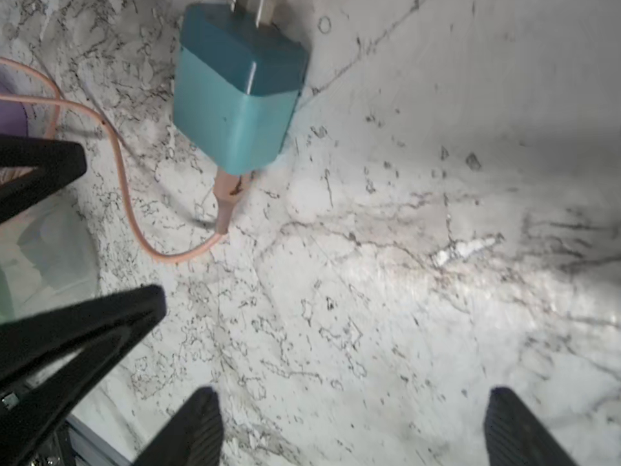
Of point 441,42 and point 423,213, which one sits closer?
point 441,42

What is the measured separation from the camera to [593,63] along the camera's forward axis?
96 millimetres

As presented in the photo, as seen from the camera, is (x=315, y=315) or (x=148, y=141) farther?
(x=148, y=141)

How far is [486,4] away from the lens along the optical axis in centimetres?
10.7

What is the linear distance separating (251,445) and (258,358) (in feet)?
0.184

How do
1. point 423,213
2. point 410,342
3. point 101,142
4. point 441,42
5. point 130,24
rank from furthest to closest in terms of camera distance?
point 101,142 > point 130,24 > point 410,342 > point 423,213 > point 441,42

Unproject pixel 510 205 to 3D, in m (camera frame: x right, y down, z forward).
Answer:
(0.058, -0.008, 0.120)

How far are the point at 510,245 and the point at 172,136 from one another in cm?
16.4

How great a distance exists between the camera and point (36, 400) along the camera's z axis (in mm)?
123

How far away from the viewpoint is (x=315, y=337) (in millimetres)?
193

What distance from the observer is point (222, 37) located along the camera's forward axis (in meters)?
0.138

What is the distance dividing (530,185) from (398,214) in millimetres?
45

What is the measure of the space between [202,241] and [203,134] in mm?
78

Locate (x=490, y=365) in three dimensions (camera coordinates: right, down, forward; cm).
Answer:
(5.9, 3.9, 14.1)

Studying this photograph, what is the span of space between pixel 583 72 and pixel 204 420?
11.3cm

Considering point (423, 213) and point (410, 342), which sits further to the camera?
point (410, 342)

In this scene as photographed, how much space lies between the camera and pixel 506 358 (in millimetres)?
137

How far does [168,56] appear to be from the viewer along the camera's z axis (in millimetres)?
202

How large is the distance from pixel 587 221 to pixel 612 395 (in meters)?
0.047

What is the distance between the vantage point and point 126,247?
0.921 ft

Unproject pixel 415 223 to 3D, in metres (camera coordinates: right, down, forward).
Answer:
(0.035, -0.004, 0.143)

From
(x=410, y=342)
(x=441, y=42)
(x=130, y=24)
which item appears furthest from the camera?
(x=130, y=24)

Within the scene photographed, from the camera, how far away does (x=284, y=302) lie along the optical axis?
0.655ft
